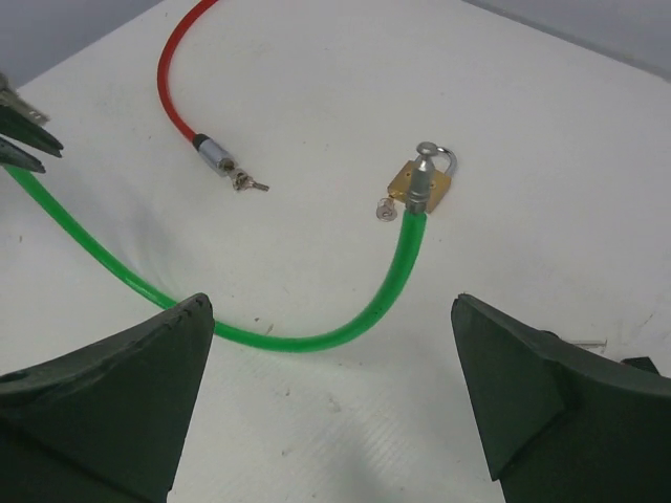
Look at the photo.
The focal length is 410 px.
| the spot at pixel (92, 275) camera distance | 417mm |
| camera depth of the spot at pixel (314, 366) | 332mm |
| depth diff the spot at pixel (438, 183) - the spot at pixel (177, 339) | 267mm |
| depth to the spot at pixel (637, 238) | 338mm |
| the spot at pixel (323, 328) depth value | 347mm |
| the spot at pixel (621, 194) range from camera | 361mm |
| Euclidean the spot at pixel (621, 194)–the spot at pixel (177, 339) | 394mm |
